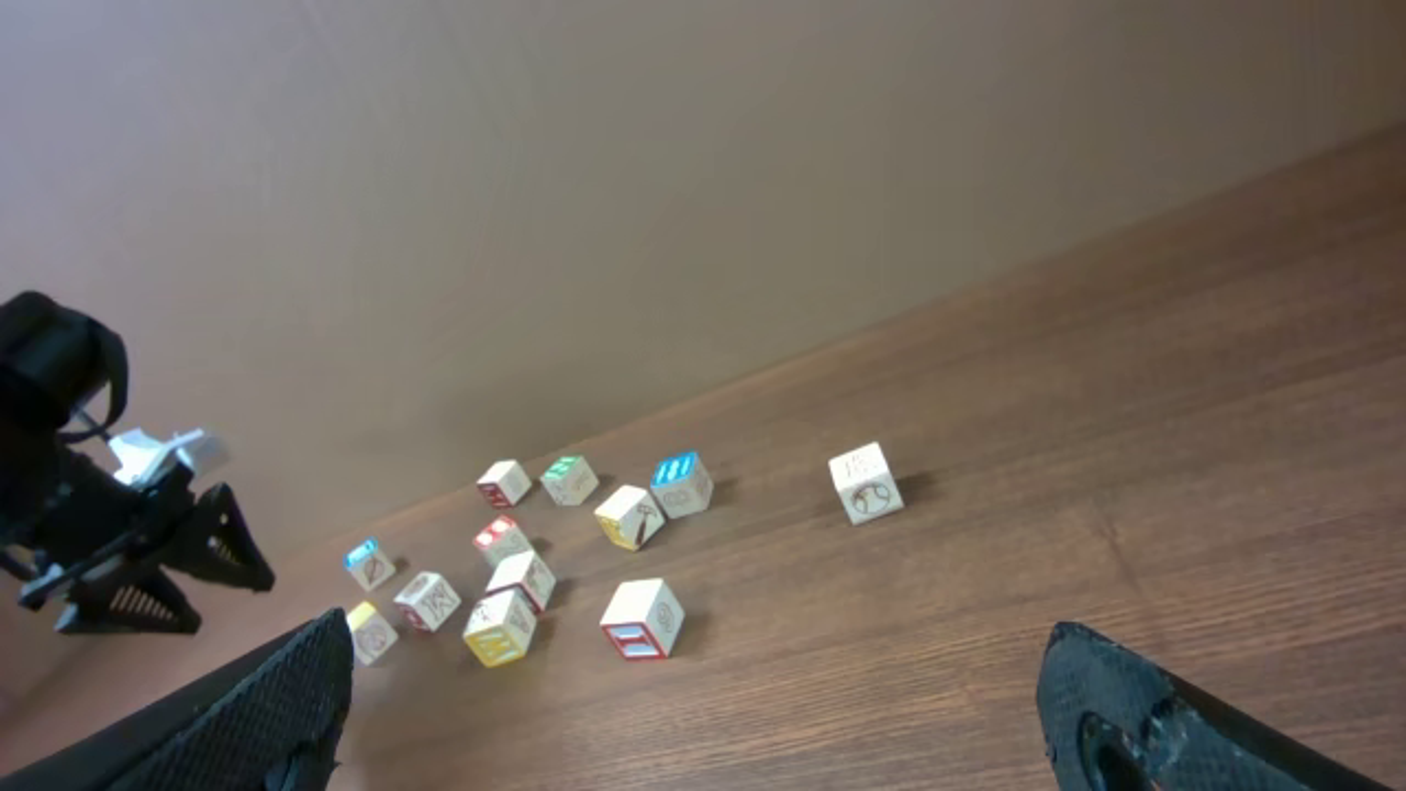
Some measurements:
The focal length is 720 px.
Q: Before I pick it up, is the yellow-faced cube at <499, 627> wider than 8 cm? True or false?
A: false
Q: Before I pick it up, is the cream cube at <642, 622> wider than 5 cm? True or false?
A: false
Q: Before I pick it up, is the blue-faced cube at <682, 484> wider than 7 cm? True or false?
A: false
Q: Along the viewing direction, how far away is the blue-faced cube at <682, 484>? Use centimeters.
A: 47.4 cm
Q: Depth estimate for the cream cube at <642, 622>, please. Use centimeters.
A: 36.5 cm
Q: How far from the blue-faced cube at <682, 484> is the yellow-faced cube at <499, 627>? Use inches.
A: 5.6 in
